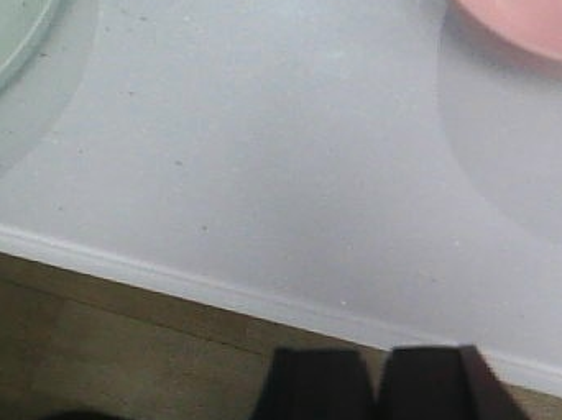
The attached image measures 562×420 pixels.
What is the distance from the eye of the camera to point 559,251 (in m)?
0.30

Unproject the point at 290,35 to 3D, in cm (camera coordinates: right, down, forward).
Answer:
(0.4, -7.4, 34.0)

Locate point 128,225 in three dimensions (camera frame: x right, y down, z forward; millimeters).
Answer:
(-59, 6, 327)

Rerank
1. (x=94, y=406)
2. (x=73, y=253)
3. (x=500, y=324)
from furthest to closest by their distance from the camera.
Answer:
(x=94, y=406) > (x=73, y=253) > (x=500, y=324)

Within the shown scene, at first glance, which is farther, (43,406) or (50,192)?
(43,406)

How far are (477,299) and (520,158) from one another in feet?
0.19

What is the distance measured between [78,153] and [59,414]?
2.977 feet

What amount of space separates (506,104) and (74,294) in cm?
97.8

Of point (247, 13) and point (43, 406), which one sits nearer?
point (247, 13)

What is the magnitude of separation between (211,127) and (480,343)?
138mm

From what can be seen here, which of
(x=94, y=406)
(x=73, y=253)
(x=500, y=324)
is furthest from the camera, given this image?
(x=94, y=406)

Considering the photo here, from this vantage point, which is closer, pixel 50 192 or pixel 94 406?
pixel 50 192

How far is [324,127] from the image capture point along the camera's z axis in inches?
12.90

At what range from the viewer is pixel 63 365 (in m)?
1.18

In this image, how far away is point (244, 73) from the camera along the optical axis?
0.34 meters

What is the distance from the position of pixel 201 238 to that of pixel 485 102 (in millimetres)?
126

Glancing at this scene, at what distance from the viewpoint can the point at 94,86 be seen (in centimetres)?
34.5

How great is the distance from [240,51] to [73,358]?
923 millimetres

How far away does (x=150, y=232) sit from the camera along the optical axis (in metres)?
0.33

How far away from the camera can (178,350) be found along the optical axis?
1158mm

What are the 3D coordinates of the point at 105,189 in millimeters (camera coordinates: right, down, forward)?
(-69, -8, 333)

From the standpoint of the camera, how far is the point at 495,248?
0.30 meters

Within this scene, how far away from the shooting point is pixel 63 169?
0.34m
